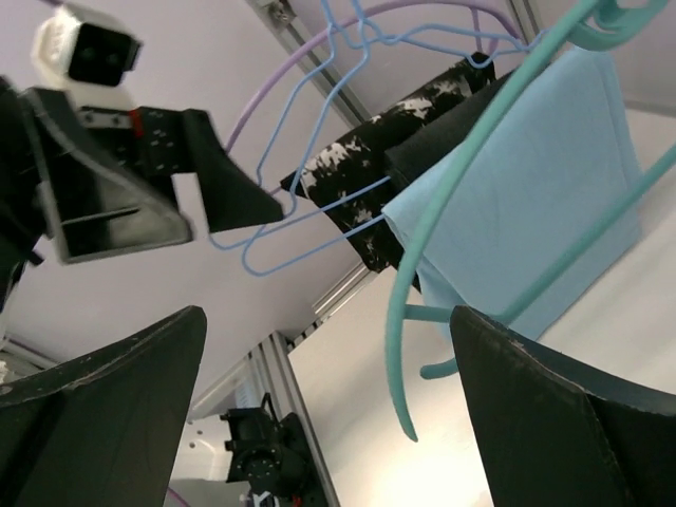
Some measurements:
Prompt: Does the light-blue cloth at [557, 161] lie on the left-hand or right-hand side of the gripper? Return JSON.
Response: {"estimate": "right"}

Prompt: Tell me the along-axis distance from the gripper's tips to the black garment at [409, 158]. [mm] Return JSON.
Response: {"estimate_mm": 268}

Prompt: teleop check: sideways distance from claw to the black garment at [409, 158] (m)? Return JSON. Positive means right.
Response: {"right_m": 0.078}

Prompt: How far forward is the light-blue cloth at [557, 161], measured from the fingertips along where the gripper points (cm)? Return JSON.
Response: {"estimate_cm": 24.8}

